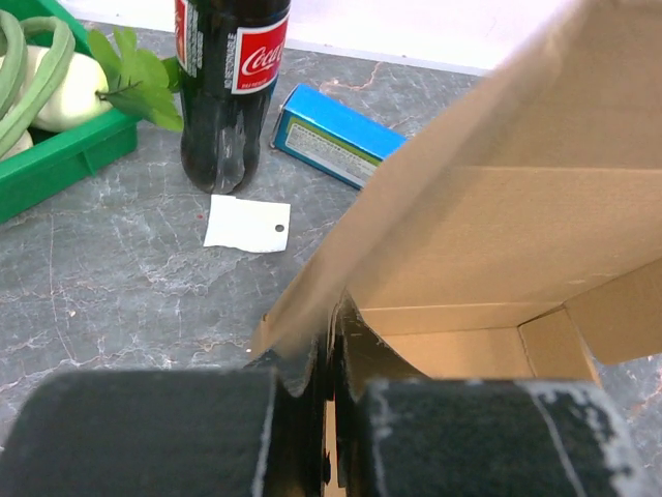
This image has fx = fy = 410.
distance from camera to the surface at (621, 367)?
a: 41.0 cm
b: 20.9 cm
a
distance from camera to the white paper tag @ (246, 224)?
a: 14.5 cm
b: 9.5 cm
c: 22.3 cm
d: 34.2 cm
d
distance from camera to the blue packet @ (336, 133)?
a: 17.4 cm
b: 71.6 cm
c: 35.3 cm
c
distance from camera to the surface at (59, 311)?
a: 27.9 cm
b: 19.6 cm
a
distance from camera to the surface at (95, 125)?
a: 27.7 cm
b: 5.9 cm
c: 12.8 cm
a
distance from camera to the surface at (640, 335)?
a: 51.5 cm
b: 185.5 cm
c: 27.1 cm
d: 97.7 cm
c
closest to cam between the surface at (70, 78) and the surface at (138, 229)?
a: the surface at (138, 229)
b: the surface at (70, 78)
b
Estimate, in the real 3D scene, the distance from the blue packet @ (336, 133) to the white paper tag @ (246, 224).
a: 11.1 cm
b: 21.3 cm
a
